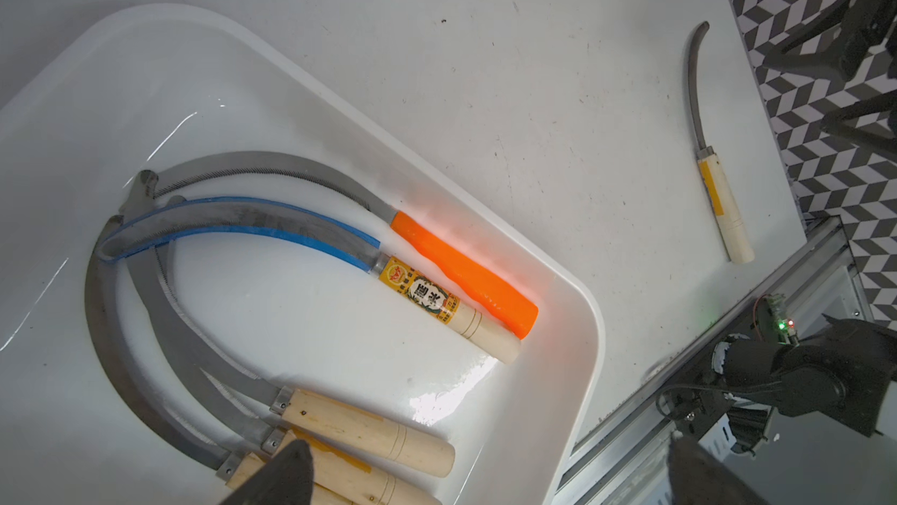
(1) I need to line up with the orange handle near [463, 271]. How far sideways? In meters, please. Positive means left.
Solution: 0.005
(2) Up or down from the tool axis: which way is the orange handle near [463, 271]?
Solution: down
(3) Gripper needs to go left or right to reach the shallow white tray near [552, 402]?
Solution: right
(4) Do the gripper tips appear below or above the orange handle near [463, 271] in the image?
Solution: below
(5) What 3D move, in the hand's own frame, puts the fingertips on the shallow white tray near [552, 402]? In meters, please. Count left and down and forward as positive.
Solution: [-0.064, 0.147, 0.140]
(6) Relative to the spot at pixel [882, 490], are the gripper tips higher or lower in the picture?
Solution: higher
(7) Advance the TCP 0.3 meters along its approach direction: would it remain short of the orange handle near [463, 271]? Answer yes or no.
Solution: no
